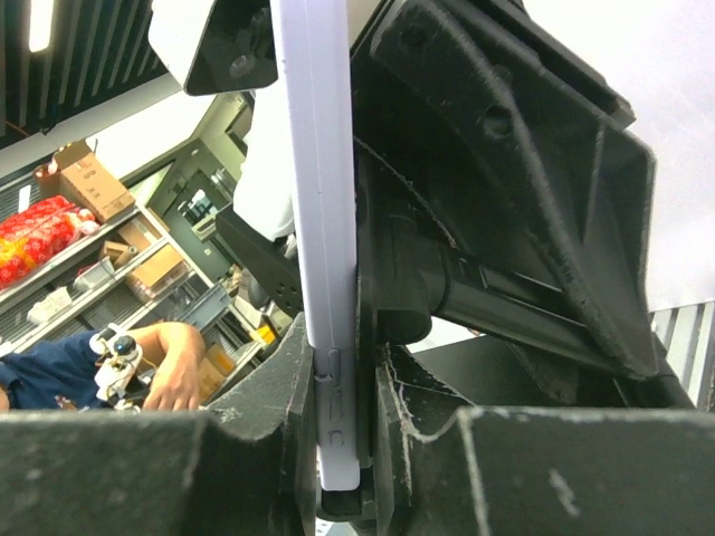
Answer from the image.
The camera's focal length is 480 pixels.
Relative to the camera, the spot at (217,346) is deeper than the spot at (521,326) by 11 feet.
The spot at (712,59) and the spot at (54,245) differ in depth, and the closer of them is the spot at (712,59).
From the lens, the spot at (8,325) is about 9 feet away.
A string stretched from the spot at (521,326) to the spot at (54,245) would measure 12 feet.
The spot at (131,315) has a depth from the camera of 11 feet.
